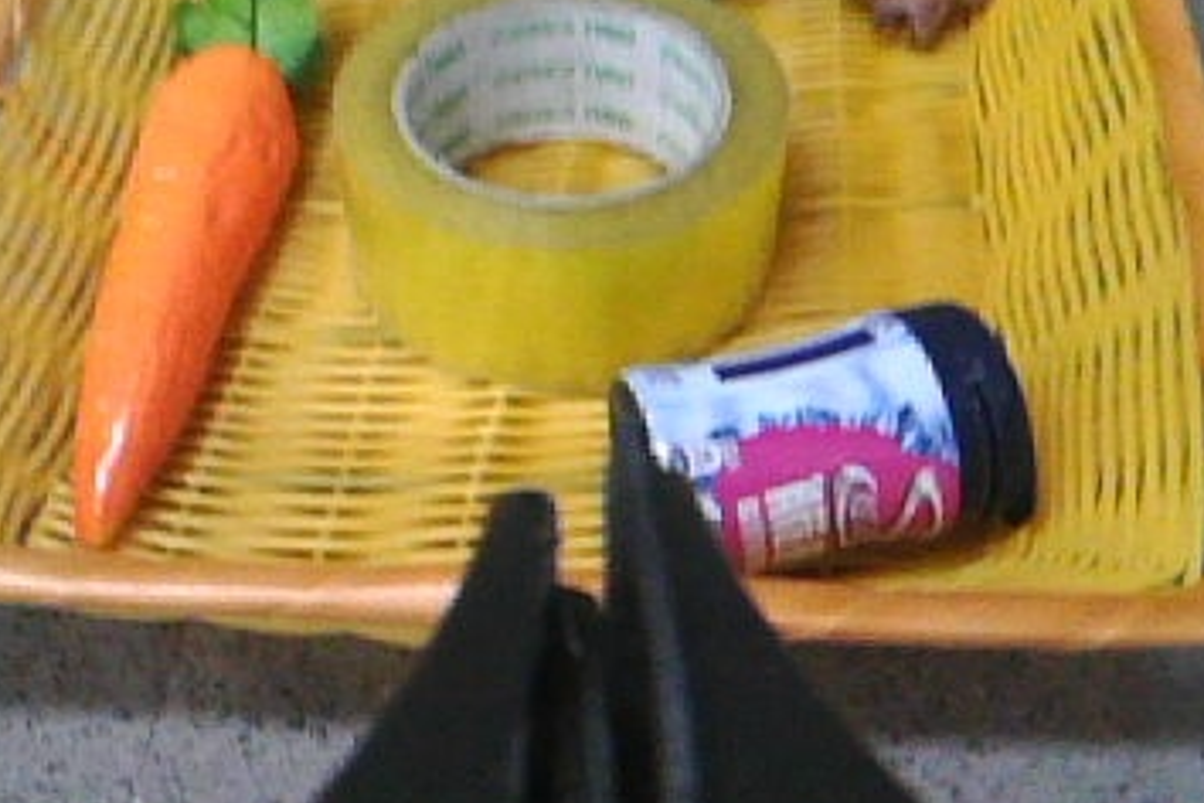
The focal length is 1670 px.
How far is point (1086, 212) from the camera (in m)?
0.39
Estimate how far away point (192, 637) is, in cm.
36.2
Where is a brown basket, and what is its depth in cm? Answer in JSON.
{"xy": [1025, 168], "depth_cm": 42.1}
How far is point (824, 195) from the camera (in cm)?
44.4
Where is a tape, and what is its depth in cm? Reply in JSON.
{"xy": [549, 294], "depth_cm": 37.2}
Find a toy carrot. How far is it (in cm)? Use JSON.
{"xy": [215, 158], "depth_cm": 41.4}
